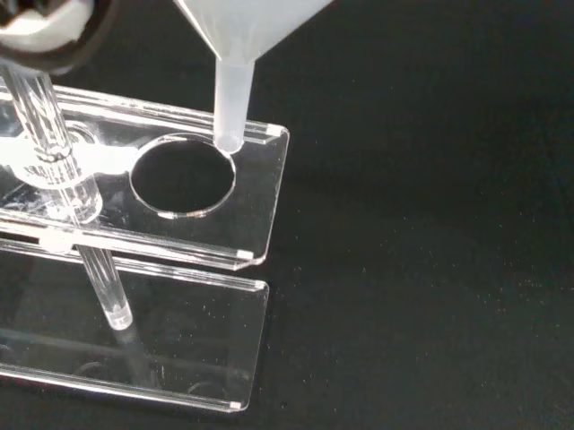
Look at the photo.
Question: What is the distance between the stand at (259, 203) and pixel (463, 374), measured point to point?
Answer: 24.5 cm

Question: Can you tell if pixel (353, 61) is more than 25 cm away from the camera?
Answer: yes

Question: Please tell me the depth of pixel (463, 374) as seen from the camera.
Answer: 39.8 cm

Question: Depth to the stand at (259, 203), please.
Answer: 23.5 cm

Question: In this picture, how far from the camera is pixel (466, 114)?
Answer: 55.5 cm

